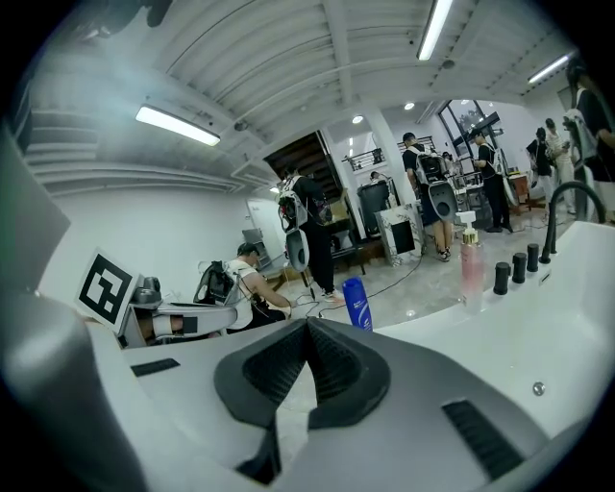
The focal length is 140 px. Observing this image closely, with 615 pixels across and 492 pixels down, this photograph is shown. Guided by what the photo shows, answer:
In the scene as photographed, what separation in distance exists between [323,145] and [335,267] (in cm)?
248.0

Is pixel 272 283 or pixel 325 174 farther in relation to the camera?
pixel 325 174

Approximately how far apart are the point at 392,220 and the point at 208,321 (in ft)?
6.74

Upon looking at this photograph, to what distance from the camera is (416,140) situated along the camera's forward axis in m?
1.39

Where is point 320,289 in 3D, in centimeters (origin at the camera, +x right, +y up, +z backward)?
(17.3, -61.4, -199.6)

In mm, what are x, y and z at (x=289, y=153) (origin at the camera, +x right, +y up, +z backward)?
(-406, 2044, -2859)

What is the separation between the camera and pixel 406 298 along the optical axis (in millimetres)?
1146

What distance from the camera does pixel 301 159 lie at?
2979 millimetres

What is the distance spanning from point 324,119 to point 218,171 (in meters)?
2.38

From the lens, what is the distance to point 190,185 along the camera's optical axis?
218.4cm

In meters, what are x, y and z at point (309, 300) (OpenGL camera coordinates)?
(0.022, -0.705, -1.827)

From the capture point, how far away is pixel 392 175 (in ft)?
6.63

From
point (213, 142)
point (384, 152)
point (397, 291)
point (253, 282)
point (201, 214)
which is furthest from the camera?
point (201, 214)

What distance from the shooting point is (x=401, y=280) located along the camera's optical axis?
4.778ft

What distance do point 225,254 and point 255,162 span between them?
206.5 centimetres

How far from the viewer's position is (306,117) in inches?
81.18

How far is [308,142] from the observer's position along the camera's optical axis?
265.6 cm

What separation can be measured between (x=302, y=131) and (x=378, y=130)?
1.29 m

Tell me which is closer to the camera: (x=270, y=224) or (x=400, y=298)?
(x=400, y=298)

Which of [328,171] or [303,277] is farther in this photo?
[328,171]

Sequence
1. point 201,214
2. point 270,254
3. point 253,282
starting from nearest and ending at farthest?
point 253,282, point 201,214, point 270,254

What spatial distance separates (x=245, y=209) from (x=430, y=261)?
158.13 inches

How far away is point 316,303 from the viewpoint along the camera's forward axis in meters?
1.70
